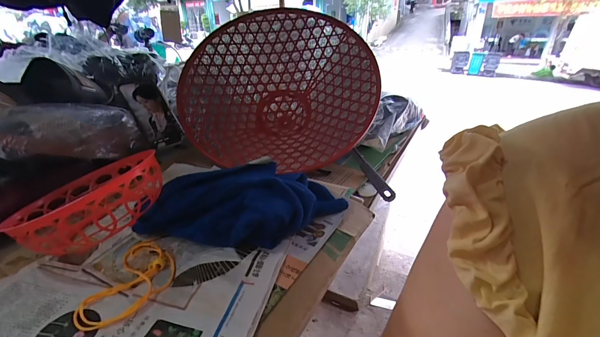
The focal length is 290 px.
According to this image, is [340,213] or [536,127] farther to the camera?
[340,213]

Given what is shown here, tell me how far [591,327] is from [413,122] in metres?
0.723

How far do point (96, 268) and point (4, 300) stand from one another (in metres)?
0.079

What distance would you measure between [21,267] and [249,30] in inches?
23.61

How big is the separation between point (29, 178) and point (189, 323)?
390mm

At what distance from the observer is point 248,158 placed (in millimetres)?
584

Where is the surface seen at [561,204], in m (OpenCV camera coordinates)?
(0.137, 0.019, 0.149)

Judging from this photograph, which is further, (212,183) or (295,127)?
(295,127)

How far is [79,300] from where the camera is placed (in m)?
0.294

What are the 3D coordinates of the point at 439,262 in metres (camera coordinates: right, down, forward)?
(0.101, 0.068, 0.207)

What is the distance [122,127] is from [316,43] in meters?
0.460

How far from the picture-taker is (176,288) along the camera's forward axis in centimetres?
31.0

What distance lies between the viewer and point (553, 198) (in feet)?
0.498

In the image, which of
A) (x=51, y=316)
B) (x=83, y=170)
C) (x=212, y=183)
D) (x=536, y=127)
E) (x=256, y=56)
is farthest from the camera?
(x=256, y=56)

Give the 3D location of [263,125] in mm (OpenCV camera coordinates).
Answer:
(-90, -105, 704)

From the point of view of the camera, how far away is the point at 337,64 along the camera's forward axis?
26.59 inches

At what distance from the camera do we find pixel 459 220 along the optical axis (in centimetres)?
17.8

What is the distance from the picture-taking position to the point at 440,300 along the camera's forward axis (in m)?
0.207

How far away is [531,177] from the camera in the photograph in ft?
0.521

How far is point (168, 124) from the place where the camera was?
61.5 cm

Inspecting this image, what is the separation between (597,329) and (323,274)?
0.228 metres

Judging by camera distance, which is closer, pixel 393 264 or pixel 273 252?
pixel 273 252

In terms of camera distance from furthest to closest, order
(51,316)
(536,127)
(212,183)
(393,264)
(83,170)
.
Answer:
(393,264) > (83,170) > (212,183) > (51,316) > (536,127)
